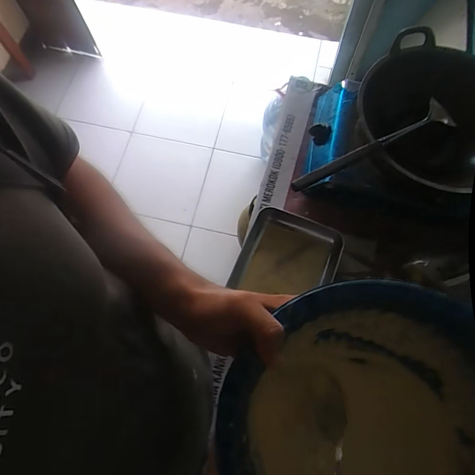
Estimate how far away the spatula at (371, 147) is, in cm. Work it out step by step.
Endpoints: (292, 182), (450, 116)
Actual span ≈ 30.2 cm
Apparent span = sqrt((450 - 292)^2 + (182 - 116)^2) = 171 px
Focal length ≈ 350 px
Distance = focal length * actual span / apparent span = 350 * 30.2 / 171 = 61.8 cm
